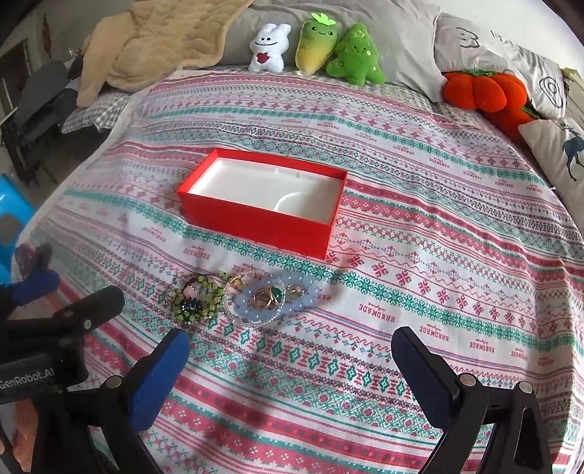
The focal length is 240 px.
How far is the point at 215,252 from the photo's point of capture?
10.23 inches

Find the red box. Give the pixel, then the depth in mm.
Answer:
(251, 219), 243 mm

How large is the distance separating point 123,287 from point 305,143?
1.055 ft

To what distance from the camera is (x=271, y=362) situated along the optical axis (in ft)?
0.621

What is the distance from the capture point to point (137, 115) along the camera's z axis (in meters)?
0.554

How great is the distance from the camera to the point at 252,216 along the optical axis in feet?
0.780

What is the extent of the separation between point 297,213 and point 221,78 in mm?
480

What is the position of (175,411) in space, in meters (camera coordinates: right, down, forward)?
(-0.101, 0.146, 0.148)

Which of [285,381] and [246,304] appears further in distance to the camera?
[246,304]

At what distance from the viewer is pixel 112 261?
9.72 inches

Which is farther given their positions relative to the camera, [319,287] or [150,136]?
[150,136]

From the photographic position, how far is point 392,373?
0.600 ft

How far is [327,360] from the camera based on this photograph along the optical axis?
188 mm

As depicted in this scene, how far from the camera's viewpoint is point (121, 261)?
250 millimetres

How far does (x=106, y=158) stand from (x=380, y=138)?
55.6 centimetres

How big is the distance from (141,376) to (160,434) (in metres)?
0.153

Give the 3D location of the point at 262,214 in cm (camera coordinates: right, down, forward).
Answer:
(-2.8, -2.1, 23.0)

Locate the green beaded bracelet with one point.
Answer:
(194, 300)

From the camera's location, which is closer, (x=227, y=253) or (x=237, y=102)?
(x=227, y=253)
